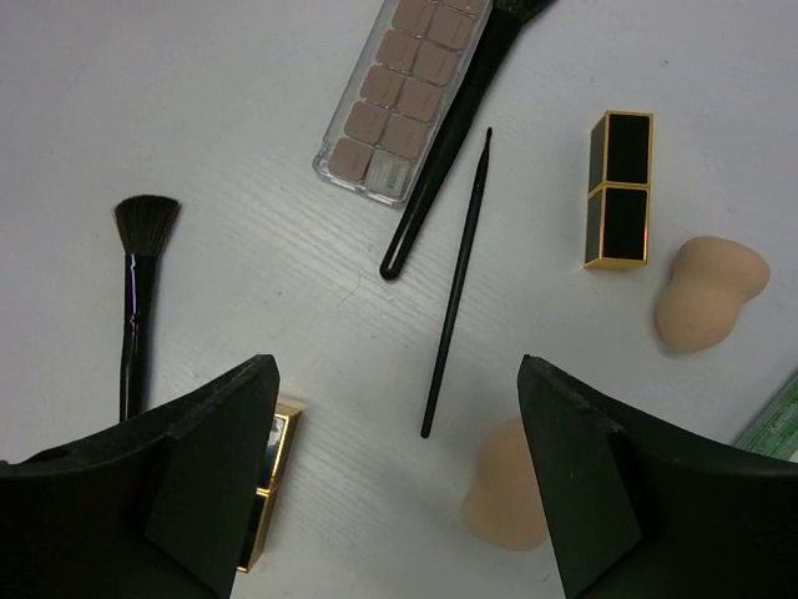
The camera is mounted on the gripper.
Q1. Poking the sponge so it drifts away from the thin liner brush located at (458, 282): left or right side, as the camera sees it?
A1. left

Q2. Which way in the image would the sponge need to slide to cover the long-handled brush located at (437, 175), left or right?
A2. left

Q3. If the photo is cropped starting at the upper edge, would the sponge be removed before the long-handled brush located at (437, 175)?
A3. no

